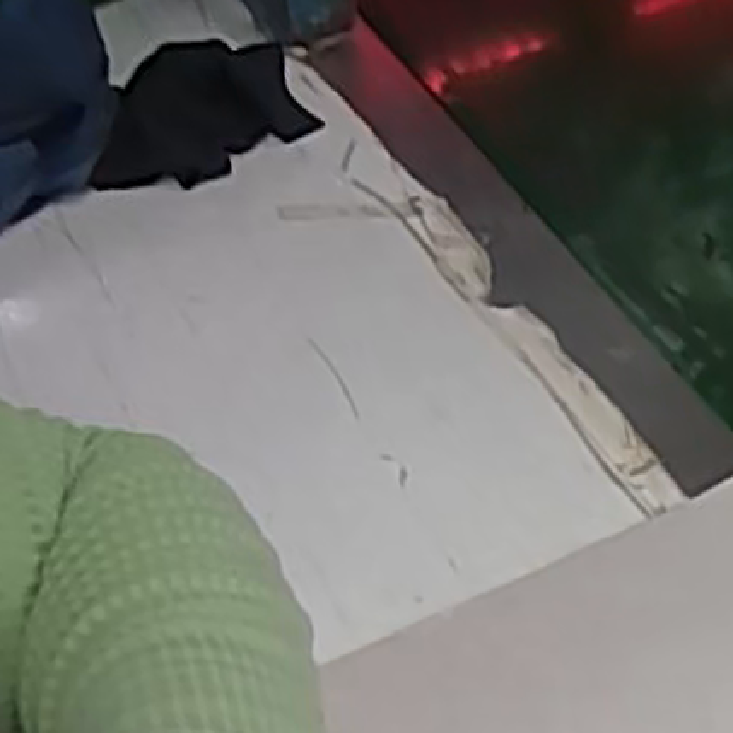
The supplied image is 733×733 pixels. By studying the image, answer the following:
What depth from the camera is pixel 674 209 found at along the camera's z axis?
88.2cm

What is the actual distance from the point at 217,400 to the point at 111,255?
0.09m

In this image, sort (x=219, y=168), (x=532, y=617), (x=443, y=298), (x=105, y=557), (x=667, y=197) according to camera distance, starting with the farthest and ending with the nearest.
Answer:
(x=667, y=197)
(x=219, y=168)
(x=443, y=298)
(x=532, y=617)
(x=105, y=557)

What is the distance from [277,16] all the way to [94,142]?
0.14m

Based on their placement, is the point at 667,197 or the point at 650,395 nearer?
the point at 650,395

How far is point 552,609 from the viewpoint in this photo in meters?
0.42

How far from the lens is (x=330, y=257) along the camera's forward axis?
548 millimetres

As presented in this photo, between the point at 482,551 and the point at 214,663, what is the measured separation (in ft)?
0.67

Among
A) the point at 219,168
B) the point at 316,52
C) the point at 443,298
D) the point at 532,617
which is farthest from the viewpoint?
the point at 316,52

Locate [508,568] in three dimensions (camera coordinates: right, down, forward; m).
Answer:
(0.047, 0.066, 0.439)

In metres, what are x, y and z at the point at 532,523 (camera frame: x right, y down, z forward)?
(0.056, 0.053, 0.450)

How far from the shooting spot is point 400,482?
46.9 centimetres

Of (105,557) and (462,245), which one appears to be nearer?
(105,557)

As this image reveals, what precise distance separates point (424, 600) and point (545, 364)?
0.11m

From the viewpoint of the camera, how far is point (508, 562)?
44.1 centimetres

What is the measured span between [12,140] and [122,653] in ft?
1.19

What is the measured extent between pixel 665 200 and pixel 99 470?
0.61m

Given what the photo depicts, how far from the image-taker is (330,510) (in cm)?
46.0

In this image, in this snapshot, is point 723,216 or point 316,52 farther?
point 723,216

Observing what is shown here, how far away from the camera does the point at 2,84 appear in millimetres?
574

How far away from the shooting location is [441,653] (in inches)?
16.39

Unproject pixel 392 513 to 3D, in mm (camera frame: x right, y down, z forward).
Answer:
(9, 51, 460)

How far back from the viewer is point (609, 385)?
1.627ft
